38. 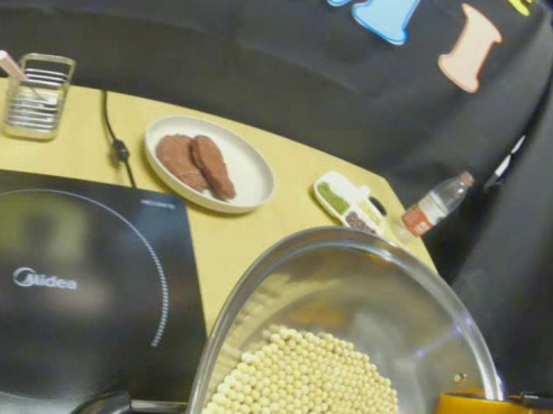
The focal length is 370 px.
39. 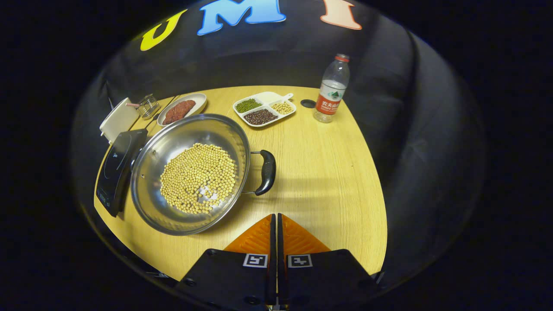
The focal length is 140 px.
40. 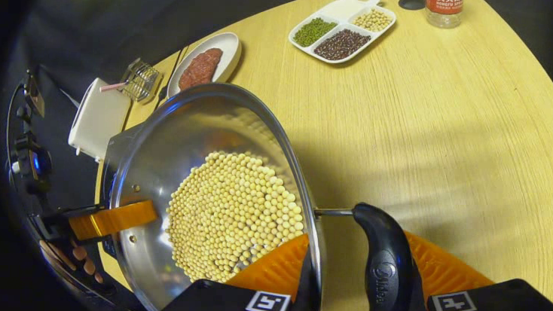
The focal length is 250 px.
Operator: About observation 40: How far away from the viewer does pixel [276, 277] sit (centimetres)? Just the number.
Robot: 9.6
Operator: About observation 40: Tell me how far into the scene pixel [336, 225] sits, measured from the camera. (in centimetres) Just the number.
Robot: 24.4
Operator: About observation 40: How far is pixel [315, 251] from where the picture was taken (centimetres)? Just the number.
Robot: 10.6
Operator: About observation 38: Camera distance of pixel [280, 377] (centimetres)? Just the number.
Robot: 20.2
